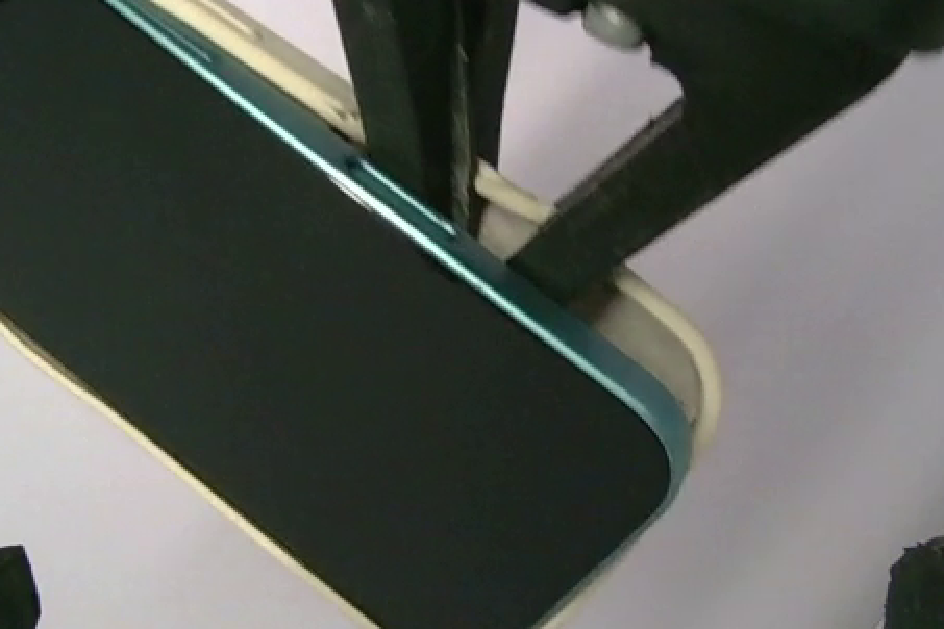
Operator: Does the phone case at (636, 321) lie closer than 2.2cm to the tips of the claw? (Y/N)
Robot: N
